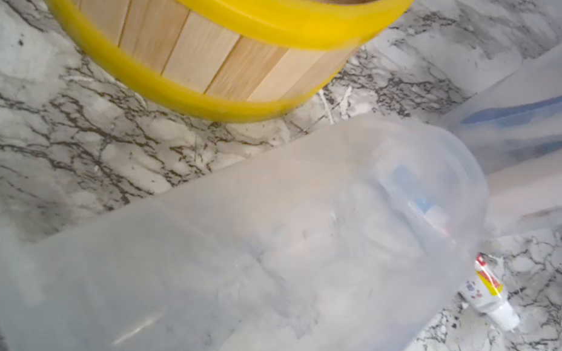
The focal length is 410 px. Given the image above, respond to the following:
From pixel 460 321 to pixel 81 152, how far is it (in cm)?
19.2

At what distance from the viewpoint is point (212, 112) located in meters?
0.17

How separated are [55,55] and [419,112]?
19.2cm

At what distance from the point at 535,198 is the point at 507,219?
0.062ft

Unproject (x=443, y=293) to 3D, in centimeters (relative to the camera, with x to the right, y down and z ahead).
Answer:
(7.7, 5.5, 20.9)

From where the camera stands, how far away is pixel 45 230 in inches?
4.88

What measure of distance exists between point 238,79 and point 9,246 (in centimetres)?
9.4

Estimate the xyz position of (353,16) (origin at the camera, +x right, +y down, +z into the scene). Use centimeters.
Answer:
(2.2, -4.8, 14.1)

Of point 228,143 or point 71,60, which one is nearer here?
point 71,60

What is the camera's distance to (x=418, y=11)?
27.8cm

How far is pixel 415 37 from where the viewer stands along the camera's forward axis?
0.27 meters

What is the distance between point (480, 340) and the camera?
0.22 m

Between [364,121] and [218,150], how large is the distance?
87 millimetres

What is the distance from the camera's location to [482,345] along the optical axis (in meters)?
0.22

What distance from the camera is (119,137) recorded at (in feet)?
0.48

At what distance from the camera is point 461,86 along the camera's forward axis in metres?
0.28

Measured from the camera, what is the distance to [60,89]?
5.54 inches

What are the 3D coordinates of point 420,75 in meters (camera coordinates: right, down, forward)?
(0.080, -0.055, 0.259)

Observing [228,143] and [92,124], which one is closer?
[92,124]

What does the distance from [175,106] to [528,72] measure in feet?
0.54

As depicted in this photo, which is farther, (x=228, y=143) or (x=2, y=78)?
(x=228, y=143)
